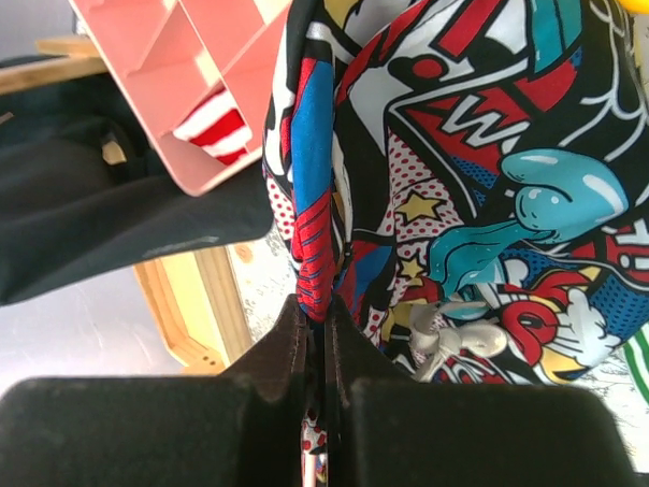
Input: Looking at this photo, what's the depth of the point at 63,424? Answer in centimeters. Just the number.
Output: 3.2
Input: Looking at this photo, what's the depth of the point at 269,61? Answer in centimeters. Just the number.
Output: 32.6
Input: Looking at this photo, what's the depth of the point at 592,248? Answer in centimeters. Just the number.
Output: 21.2
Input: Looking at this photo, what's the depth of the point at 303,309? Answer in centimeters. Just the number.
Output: 11.7
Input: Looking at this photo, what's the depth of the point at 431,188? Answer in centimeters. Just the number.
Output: 20.3
